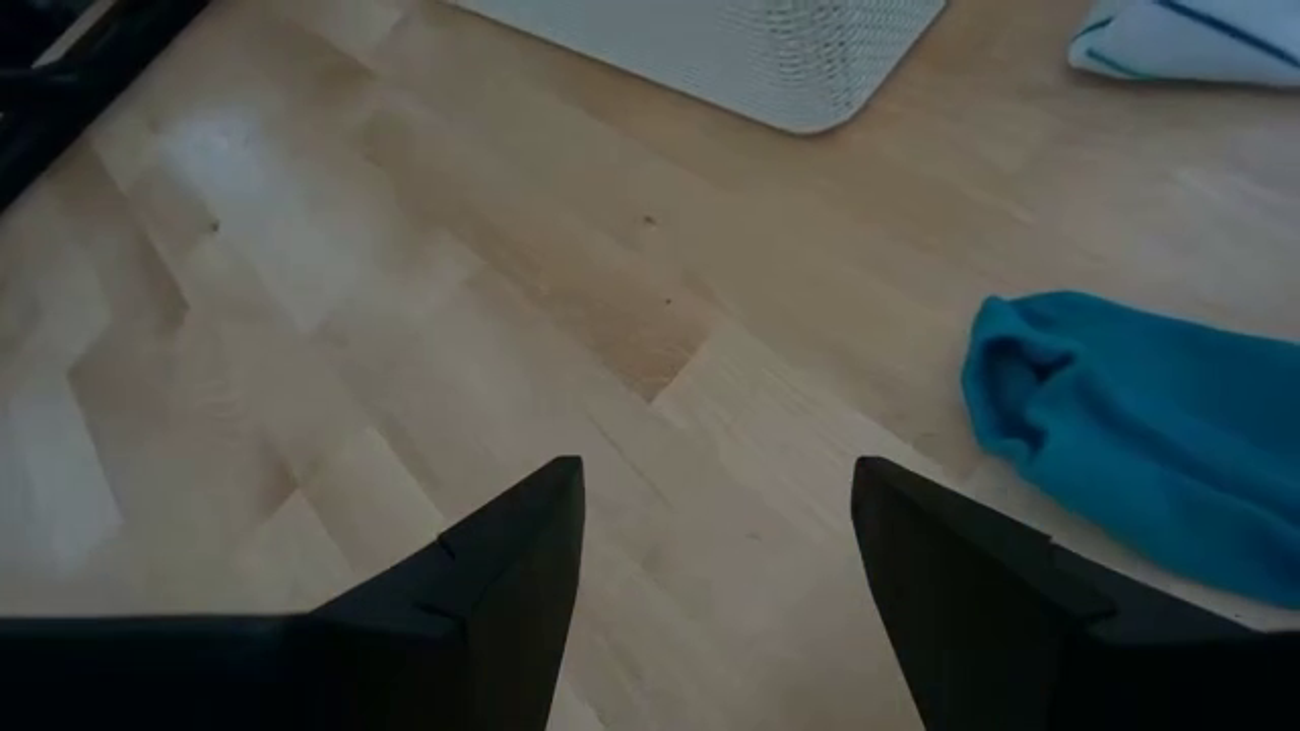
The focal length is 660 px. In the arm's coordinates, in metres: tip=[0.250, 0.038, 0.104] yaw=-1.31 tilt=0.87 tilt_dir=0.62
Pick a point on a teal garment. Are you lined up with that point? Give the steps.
Teal garment: at (1134, 405)
Spot straight below the gripper: (830, 571)
Error right in the image ≈ 0.090 m
Error up in the image ≈ 0.039 m
Image right, in the arm's axes = (cos(yaw), sin(yaw)) = (cos(-1.31), sin(-1.31)) = (0.258, -0.966)
Image up, in the arm's axes = (-sin(yaw), cos(yaw)) = (0.966, 0.258)
Move = error right × image right + error up × image up = 0.090 × (0.258, -0.966) + 0.039 × (0.966, 0.258) = (0.061, -0.077) m
Goal = tip + move = (0.250, 0.038) + (0.061, -0.077) = (0.311, -0.039) m
Length of the move = √(0.061² + (-0.077)²) = 0.098 m
Lined up (within 0.02 m)? 0.098 ≥ 0.02, so no
